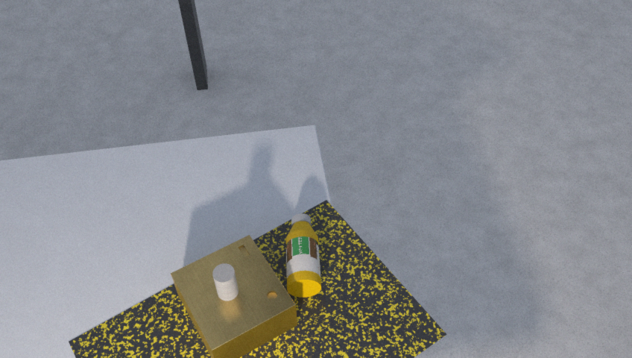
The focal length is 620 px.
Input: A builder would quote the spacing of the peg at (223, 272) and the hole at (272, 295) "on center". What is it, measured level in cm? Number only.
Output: 6.1
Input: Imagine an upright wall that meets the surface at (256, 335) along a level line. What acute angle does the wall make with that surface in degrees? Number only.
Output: 0
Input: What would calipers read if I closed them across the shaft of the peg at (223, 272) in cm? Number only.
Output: 2.9
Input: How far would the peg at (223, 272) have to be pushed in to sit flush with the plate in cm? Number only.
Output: 4.9
